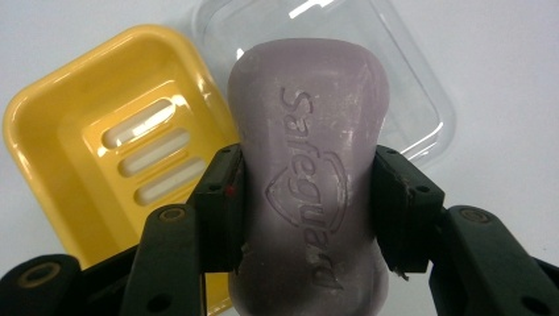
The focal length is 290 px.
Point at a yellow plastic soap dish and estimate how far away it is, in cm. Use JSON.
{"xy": [119, 128], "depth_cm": 15.0}
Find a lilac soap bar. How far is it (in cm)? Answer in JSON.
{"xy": [307, 91], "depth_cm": 6.7}
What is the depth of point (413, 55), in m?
0.157
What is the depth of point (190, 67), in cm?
12.3
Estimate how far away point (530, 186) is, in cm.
15.8
